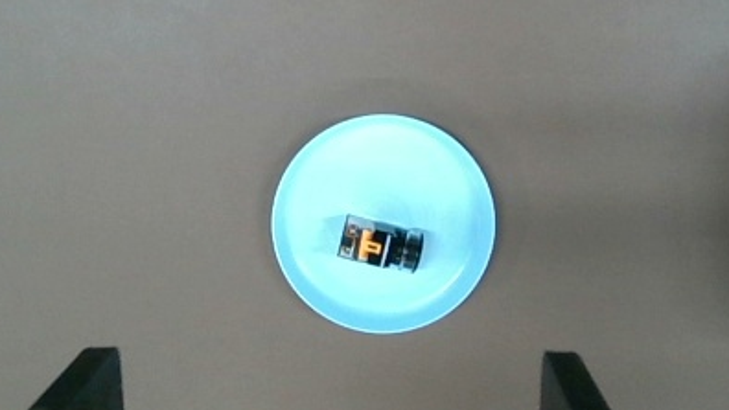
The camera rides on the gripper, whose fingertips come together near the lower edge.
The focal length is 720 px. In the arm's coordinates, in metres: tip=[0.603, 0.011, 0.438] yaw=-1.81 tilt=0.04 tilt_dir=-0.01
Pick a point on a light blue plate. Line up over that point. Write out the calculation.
Light blue plate: pixel (383, 168)
Going straight down, the gripper lands at: (369, 168)
Gap right in the picture ~ 0.012 m
Gap up in the picture ~ 0.000 m
Picture right, in the arm's axes = (cos(yaw), sin(yaw)) = (cos(-1.81), sin(-1.81)) = (-0.237, -0.972)
Picture up, in the arm's axes = (-sin(yaw), cos(yaw)) = (0.972, -0.237)
Move = gap right * picture right + gap up * picture up = 0.012 * (-0.237, -0.972) + 0.000 * (0.972, -0.237) = (-0.003, -0.012) m
New position = tip + move = (0.603, 0.011) + (-0.003, -0.012) = (0.600, -0.001) m
Length of the move = sqrt((-0.003)**2 + (-0.012)**2) = 0.012 m
Lined up before moving (within 0.02 m)? 0.012 < 0.02, so yes
